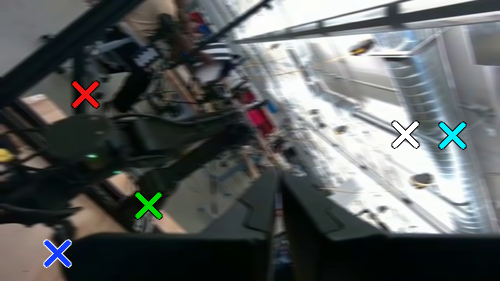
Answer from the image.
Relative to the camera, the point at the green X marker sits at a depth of 62.7 centimeters.
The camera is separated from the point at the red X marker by 53.1 centimeters.
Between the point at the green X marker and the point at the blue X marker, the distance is 20.7 centimeters.
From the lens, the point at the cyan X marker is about 271.0 centimeters away.
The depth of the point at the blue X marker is 44.6 centimeters.
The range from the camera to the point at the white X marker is 361.8 centimeters.
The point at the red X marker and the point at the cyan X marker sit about 336.1 centimeters from each other.
